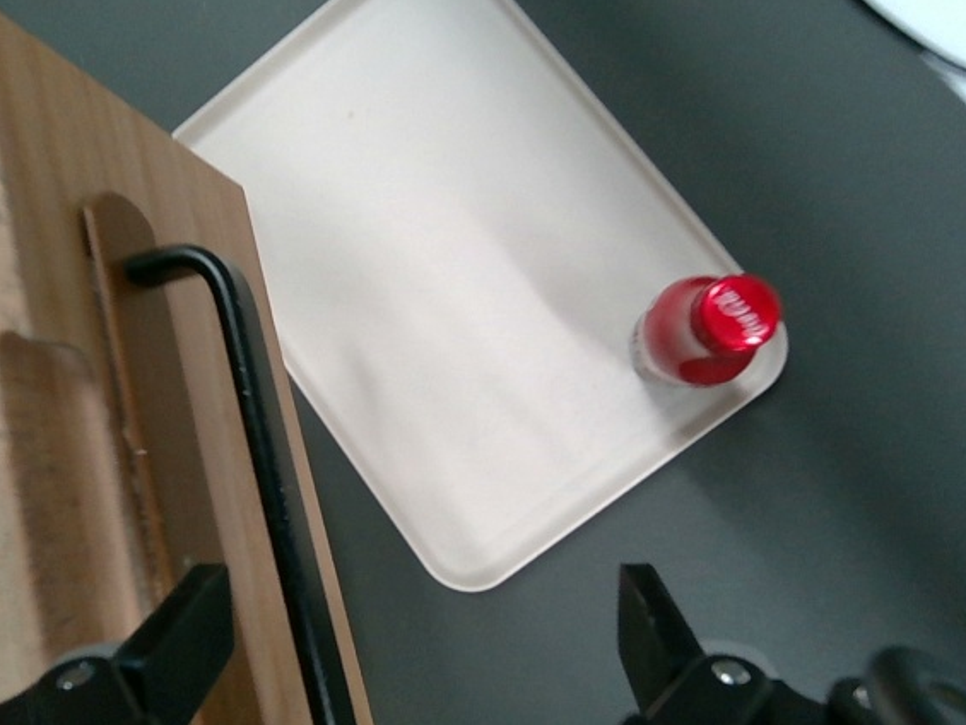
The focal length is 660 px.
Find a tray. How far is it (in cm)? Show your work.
Position in the image: (469, 236)
Opposite edges: (297, 28), (632, 485)
Apparent size = √((632 - 297)² + (485 - 28)²) = 567 px
Actual size ≈ 38.7 cm
Depth = focal length × actual size / apparent size = 660 × 38.7 / 567 = 45.0 cm
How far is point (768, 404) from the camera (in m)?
0.409
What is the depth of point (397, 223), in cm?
44.8
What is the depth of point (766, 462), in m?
0.407
